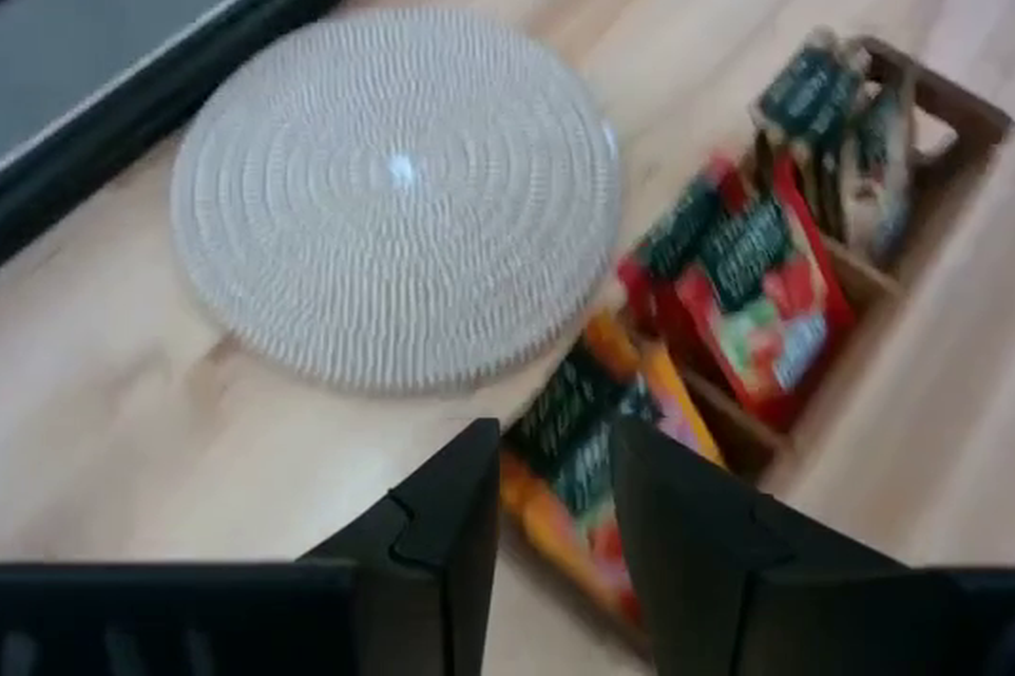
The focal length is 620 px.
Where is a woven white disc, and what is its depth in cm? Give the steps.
Pixel: (396, 211)
Opposite edges: (172, 218), (618, 184)
Size in the image = sqrt((618 - 172)**2 + (218 - 184)**2) = 447 px
True size ~ 19.2 cm
Depth = focal length * true size / size in the image = 620 * 19.2 / 447 = 26.6 cm
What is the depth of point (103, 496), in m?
0.22
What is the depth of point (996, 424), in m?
0.25
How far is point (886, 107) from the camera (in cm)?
21.7
